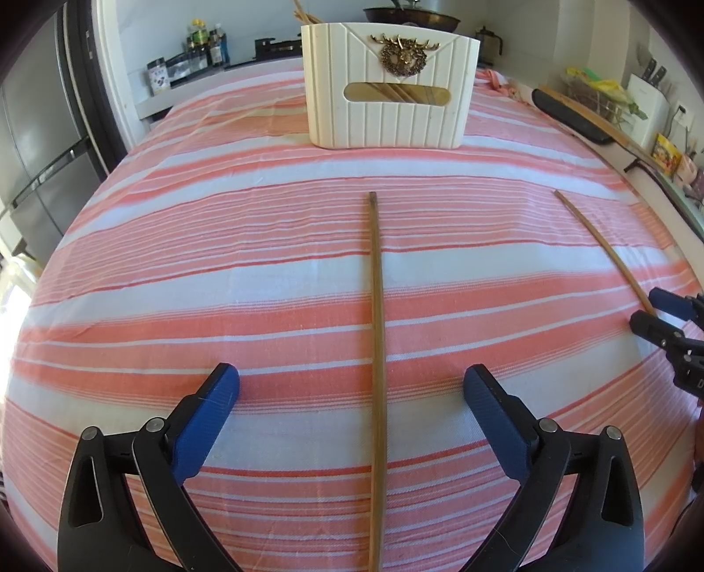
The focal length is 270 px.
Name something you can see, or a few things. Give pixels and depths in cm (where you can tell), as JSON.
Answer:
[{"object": "knife block", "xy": [647, 106]}, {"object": "white ribbed utensil box", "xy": [390, 110], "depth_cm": 19.9}]

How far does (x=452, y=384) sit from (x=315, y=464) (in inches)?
2.57

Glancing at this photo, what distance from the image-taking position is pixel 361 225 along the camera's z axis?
6.44 inches

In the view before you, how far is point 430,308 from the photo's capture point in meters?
0.128

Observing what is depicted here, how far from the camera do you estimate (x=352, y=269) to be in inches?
5.62

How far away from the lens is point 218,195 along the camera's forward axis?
188mm

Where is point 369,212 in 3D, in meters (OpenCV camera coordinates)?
(0.013, -0.051, 0.170)

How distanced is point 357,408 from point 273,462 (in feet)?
0.134

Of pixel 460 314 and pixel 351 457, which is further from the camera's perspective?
pixel 460 314

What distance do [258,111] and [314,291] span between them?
12.97 inches

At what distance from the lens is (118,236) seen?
0.560ft

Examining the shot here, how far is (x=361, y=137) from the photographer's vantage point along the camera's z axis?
0.220 metres

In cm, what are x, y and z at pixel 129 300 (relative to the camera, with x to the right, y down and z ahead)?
(-14.1, 0.6, 13.2)

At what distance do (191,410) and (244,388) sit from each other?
0.113 feet

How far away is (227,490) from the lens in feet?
0.257

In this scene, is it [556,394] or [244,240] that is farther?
[244,240]

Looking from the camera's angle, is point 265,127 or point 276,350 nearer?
point 276,350

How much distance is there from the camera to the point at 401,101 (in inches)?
7.56
